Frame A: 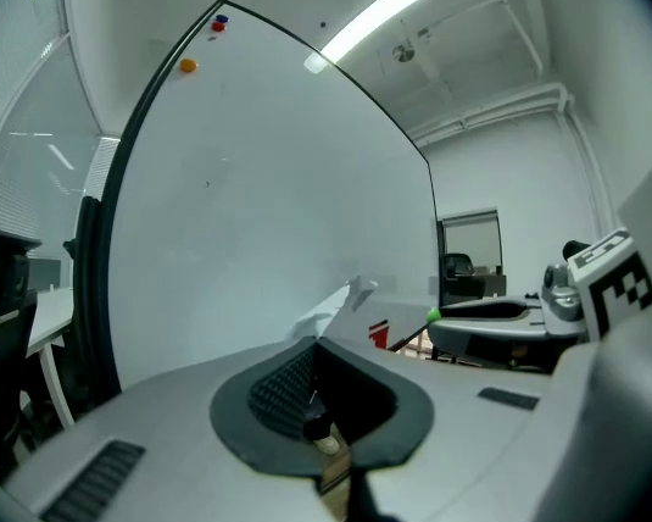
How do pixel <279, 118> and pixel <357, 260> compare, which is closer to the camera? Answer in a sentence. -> Pixel <279, 118> is nearer.
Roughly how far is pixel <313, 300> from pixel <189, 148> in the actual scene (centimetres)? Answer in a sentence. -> They're about 30 cm apart.
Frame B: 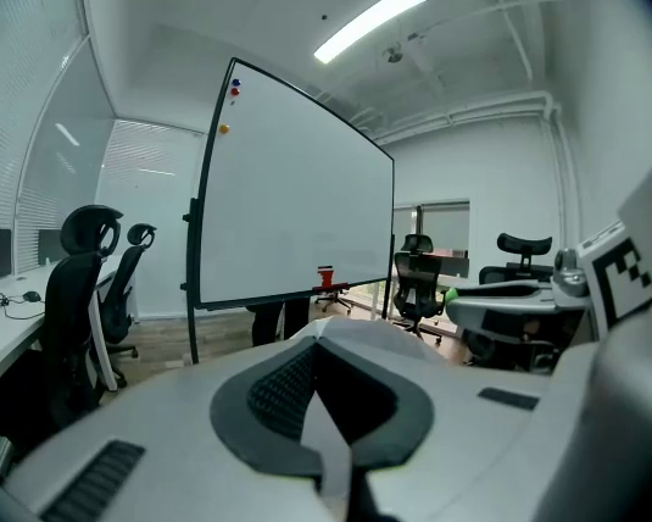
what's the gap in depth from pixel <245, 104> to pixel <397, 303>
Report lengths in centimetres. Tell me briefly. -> By about 153 cm.
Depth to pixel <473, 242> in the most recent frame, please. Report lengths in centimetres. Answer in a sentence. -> It's 202 cm away.
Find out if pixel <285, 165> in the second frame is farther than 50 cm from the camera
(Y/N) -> Y
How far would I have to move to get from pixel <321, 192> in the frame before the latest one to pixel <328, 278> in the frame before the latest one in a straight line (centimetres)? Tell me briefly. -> Around 17 cm, point to point.
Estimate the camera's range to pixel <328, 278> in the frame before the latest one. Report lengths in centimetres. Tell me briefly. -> 35 cm, roughly.
